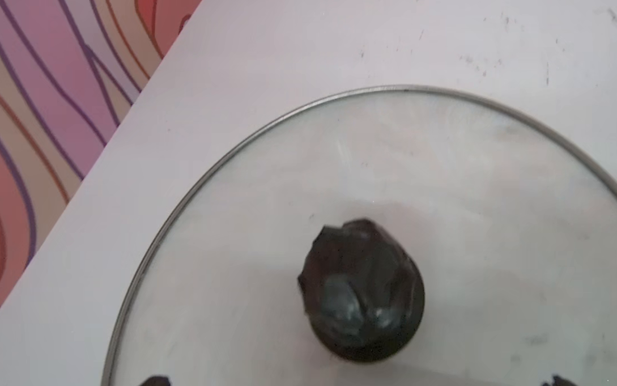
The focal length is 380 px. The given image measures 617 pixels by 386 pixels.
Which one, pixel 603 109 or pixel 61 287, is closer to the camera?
pixel 603 109

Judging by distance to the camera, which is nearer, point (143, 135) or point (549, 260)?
point (549, 260)

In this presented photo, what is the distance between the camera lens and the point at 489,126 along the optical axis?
0.19 metres

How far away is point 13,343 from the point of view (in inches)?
8.81

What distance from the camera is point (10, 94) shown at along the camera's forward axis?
0.886ft

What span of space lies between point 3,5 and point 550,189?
1.091ft

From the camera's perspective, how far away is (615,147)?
0.538 ft

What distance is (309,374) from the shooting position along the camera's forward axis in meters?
0.16

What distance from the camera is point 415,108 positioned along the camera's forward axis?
21.3cm

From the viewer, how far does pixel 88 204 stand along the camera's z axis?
0.26 metres

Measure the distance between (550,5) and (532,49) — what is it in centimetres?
3.9

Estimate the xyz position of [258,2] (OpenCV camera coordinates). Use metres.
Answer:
(-0.038, -0.146, 0.318)

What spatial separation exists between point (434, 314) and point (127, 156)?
0.715ft

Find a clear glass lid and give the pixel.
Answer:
(518,206)

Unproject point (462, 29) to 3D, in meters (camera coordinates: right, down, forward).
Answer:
(0.100, -0.099, 0.233)

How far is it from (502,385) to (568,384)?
2.42 inches

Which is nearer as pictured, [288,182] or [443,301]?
[443,301]

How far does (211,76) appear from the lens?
0.29m
